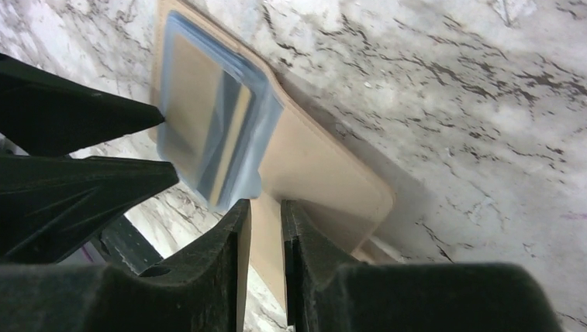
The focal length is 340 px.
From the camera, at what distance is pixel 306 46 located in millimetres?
139

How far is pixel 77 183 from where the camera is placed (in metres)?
0.14

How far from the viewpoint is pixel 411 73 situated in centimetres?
11.7

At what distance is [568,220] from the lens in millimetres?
104

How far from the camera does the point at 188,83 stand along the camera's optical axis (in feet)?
0.59

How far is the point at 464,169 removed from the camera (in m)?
0.12

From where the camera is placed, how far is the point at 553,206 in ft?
0.34

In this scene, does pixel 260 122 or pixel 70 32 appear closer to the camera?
pixel 260 122

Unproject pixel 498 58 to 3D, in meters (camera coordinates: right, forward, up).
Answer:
(0.061, 0.100, 0.032)

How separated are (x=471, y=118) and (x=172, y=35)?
0.15 m

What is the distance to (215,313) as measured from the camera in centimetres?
6.8

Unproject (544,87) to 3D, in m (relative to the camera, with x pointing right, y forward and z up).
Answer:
(0.071, 0.096, 0.022)

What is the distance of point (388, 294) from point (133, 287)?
2.8 centimetres

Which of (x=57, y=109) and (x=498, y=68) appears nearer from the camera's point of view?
(x=498, y=68)

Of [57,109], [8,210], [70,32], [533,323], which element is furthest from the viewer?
[70,32]

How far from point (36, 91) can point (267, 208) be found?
0.407 ft

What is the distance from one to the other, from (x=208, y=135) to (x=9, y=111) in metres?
0.10

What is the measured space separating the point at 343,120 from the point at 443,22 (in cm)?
5.1

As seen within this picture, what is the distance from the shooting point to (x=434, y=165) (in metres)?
0.12

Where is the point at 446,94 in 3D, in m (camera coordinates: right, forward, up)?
(0.051, 0.113, 0.024)

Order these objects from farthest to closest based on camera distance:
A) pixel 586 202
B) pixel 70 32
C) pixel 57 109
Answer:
pixel 70 32, pixel 57 109, pixel 586 202

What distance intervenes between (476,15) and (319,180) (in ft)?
0.26

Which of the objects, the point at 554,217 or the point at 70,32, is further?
the point at 70,32
